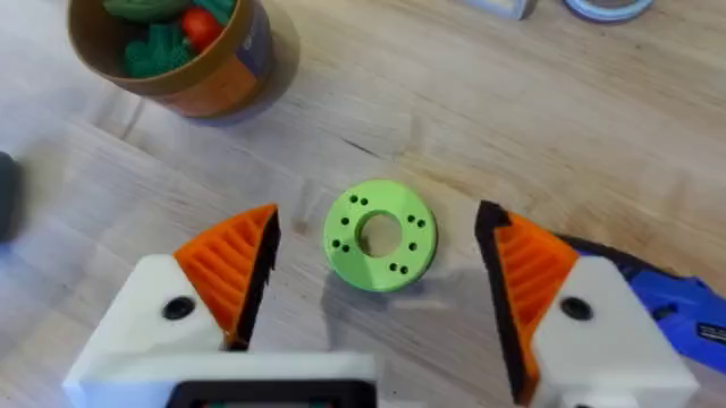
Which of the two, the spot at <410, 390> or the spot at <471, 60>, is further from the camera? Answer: The spot at <471, 60>
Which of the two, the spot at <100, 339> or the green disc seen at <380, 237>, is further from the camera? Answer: The green disc seen at <380, 237>
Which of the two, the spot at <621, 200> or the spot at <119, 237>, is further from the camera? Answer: The spot at <119, 237>
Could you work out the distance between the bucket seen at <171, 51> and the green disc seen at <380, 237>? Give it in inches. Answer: ~8.9 inches
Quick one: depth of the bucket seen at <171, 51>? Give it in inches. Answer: ~13.0 inches
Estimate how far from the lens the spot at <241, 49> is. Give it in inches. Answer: ~12.3 inches
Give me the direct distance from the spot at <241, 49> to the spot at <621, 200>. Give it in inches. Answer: ~12.4 inches
